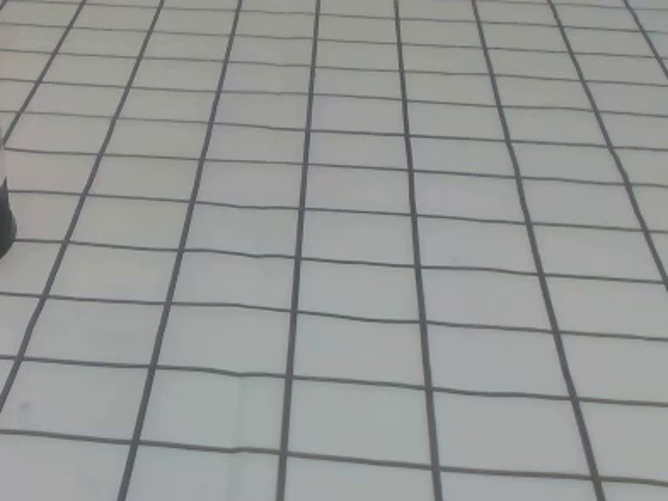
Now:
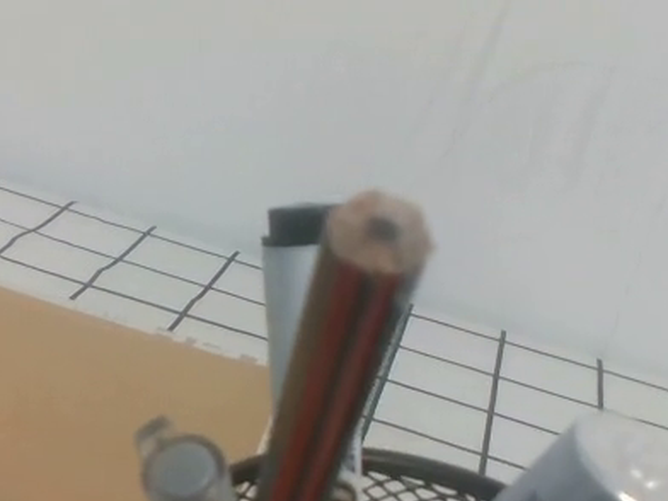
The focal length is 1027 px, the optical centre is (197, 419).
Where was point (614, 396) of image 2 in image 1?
out of view
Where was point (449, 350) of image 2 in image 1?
out of view
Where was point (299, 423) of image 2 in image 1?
out of view
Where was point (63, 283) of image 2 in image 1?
out of view
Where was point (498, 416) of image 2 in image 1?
[88, 4]
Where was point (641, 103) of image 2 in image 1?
out of view
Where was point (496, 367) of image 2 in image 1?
out of view
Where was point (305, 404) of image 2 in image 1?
out of view
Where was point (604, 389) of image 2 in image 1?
out of view
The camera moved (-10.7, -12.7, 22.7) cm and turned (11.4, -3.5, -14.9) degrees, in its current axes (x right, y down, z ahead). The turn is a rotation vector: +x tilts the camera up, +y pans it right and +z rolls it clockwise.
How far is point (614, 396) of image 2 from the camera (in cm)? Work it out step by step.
Same point in image 1: out of view, so can't triangulate
Depth by eye ≈ 48.5 cm
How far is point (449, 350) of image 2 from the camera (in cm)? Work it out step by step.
Same point in image 1: out of view, so can't triangulate
Depth by eye ≈ 49.7 cm
